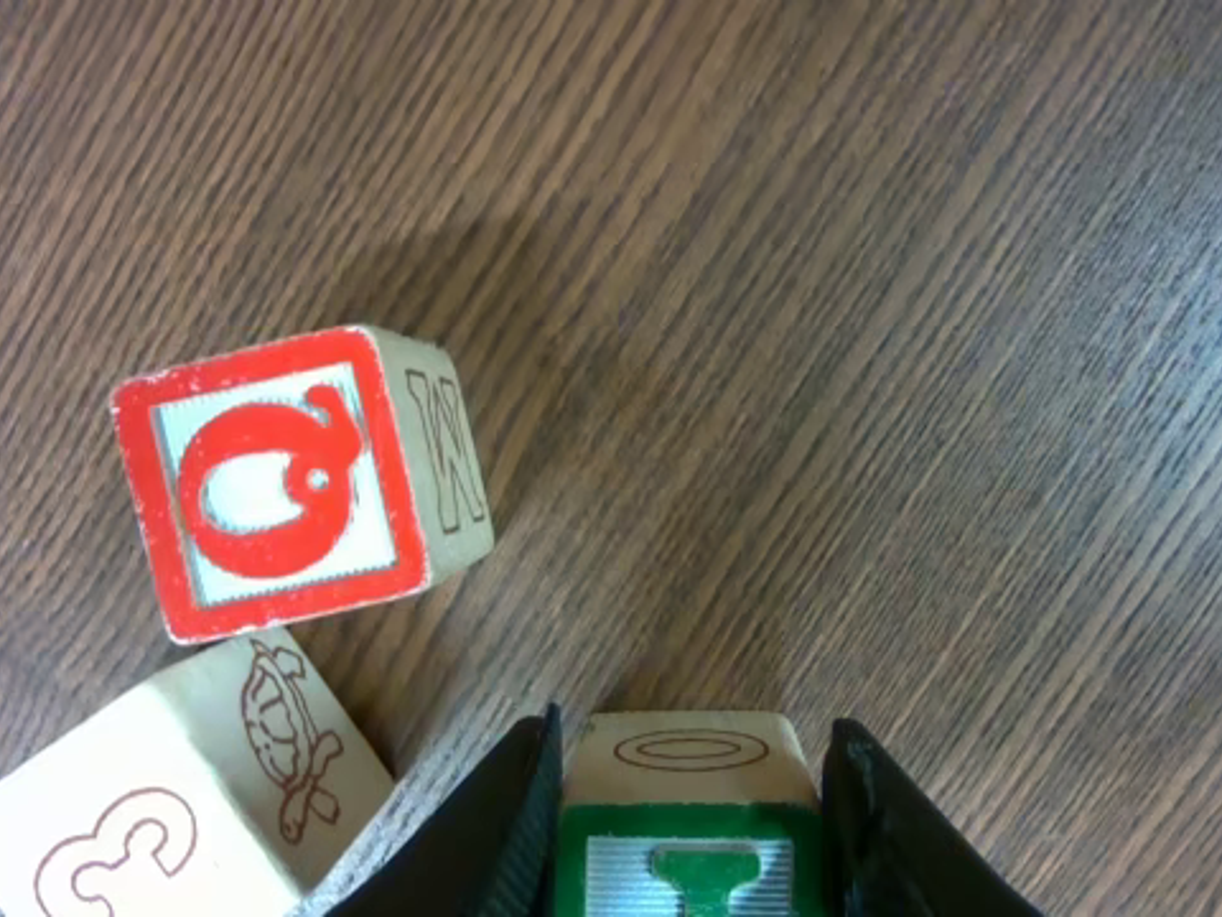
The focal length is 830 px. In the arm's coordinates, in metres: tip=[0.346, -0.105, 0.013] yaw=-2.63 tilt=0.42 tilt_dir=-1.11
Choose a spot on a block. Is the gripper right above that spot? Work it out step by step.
Block: pixel (296, 441)
Spot straight below the gripper: (690, 760)
Offset right in the image ~ -0.043 m
Offset up in the image ~ 0.037 m
Image right, in the arm's axes = (cos(yaw), sin(yaw)) = (cos(-2.63), sin(-2.63)) = (-0.872, -0.490)
Image up, in the arm's axes = (-sin(yaw), cos(yaw)) = (0.490, -0.872)
Move = offset right * image right + offset up * image up = -0.043 * (-0.872, -0.490) + 0.037 * (0.490, -0.872) = (0.056, -0.011) m
New position = tip + move = (0.346, -0.105) + (0.056, -0.011) = (0.402, -0.116) m
Length of the move = sqrt(0.056**2 + (-0.011)**2) = 0.057 m
Lined up (within 0.02 m)? 0.057 >= 0.02, so no
